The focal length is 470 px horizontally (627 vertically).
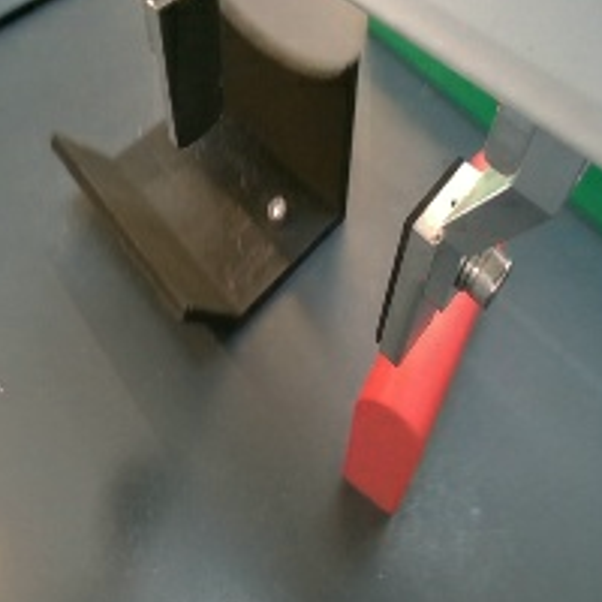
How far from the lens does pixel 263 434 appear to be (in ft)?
0.680

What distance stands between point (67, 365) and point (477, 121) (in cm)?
25.7

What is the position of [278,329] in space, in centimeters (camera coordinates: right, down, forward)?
(-1.1, 1.1, 23.1)

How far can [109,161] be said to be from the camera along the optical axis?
26.7 cm

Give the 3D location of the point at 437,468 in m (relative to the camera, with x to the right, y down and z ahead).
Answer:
(0.057, 0.053, 0.202)

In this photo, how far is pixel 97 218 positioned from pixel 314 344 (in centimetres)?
13.9

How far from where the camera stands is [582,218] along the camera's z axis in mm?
264

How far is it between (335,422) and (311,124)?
0.362ft

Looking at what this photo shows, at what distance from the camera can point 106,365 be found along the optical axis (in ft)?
0.726

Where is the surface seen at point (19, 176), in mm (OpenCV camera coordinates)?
(-175, -59, 278)

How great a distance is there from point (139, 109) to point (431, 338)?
0.769 ft

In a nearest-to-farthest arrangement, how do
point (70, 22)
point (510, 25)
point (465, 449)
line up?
point (510, 25), point (465, 449), point (70, 22)

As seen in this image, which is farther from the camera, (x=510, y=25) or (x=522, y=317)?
(x=522, y=317)

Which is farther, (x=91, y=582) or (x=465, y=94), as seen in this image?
(x=465, y=94)

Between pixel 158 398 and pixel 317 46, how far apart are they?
22.2cm

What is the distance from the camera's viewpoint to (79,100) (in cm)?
31.0

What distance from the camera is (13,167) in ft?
0.925

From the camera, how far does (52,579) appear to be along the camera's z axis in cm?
17.9

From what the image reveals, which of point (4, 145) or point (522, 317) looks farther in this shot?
point (4, 145)

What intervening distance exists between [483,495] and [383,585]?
0.051m

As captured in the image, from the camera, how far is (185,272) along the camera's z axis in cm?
21.8

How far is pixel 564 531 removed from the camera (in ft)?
0.629

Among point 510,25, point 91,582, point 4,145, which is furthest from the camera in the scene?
point 4,145
